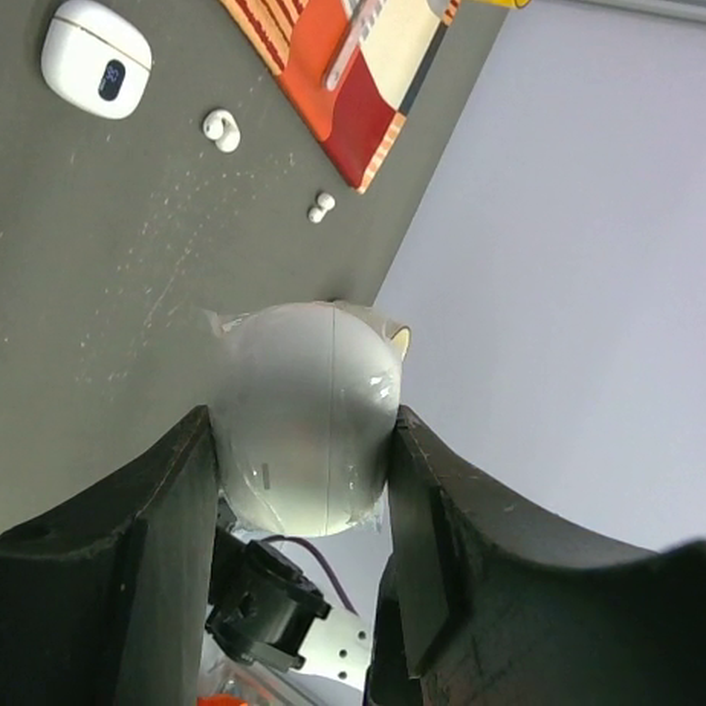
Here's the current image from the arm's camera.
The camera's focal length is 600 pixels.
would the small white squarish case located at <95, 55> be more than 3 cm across Yes
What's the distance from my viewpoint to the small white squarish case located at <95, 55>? 0.264 m
